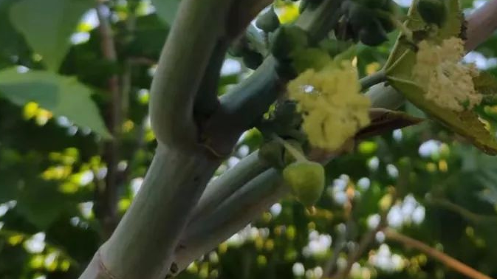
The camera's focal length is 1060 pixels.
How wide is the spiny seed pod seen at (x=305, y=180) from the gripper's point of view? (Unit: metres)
Around 0.010 m.
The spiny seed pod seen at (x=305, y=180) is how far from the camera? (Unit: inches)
Around 10.5 in.
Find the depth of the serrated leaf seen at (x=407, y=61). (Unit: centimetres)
Around 30.3 cm.
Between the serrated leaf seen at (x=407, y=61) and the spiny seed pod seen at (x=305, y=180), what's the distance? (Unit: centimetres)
Around 5.4 cm.
